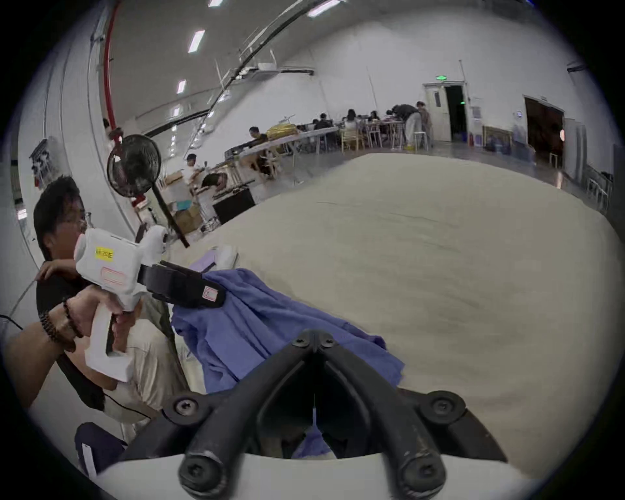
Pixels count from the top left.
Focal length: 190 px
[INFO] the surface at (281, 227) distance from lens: 54.0 centimeters
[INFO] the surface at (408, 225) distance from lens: 39.4 centimeters
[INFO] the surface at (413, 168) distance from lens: 76.8 centimeters
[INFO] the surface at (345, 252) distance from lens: 37.4 centimeters
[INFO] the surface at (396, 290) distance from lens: 26.5 centimeters
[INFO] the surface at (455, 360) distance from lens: 15.1 centimeters
